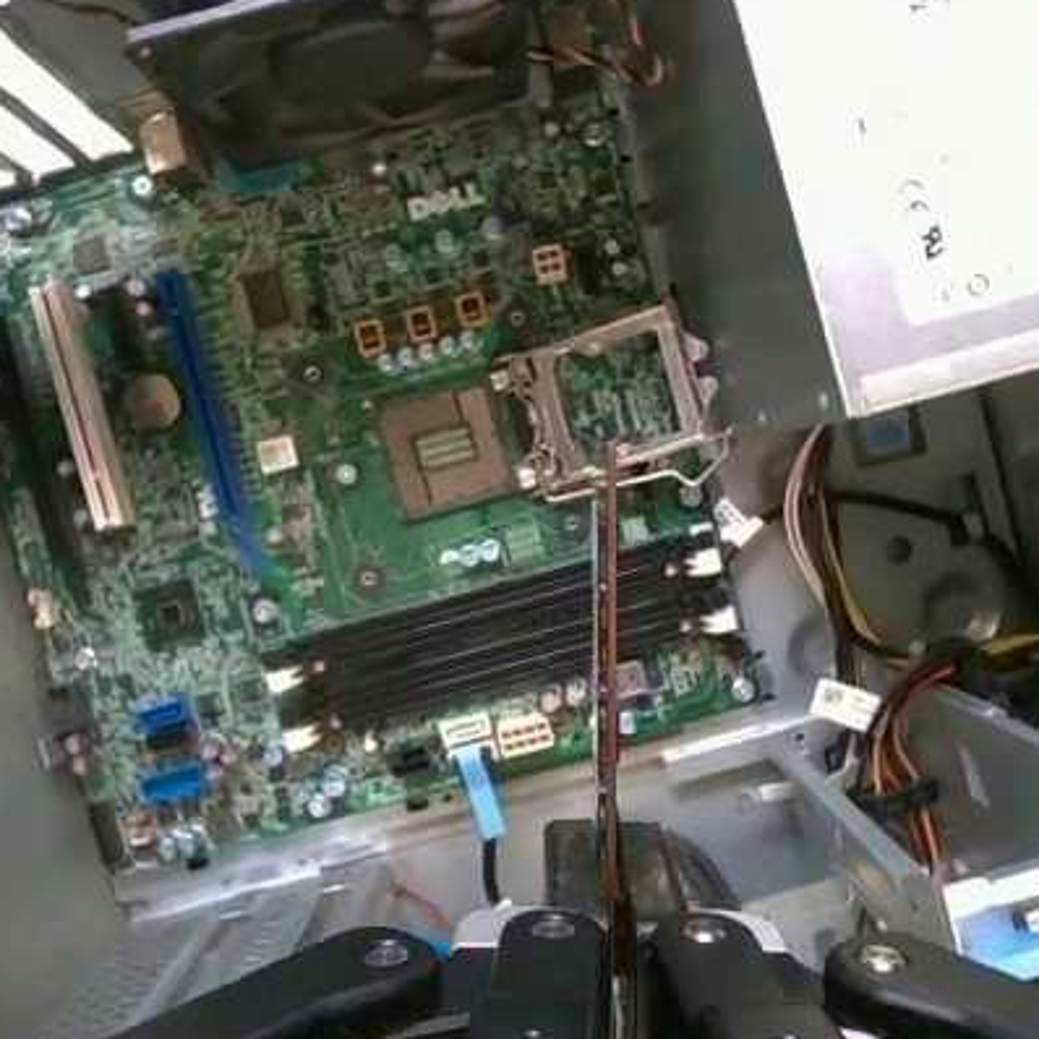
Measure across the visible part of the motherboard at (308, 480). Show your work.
True size: about 24.9 cm
Opposite edges: (16, 549), (710, 387)
Size in the image = sqrt((710 - 16)^2 + (549 - 387)^2) = 713 px
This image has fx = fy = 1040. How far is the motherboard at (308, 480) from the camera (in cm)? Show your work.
Depth = focal length * true size / size in the image = 1040 * 24.9 / 713 = 36.3 cm
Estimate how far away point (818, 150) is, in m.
0.22
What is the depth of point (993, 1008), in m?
0.10
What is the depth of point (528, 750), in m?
0.36
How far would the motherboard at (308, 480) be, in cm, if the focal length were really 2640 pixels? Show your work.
Depth = focal length * true size / size in the image = 2640 * 24.9 / 713 = 92.2 cm
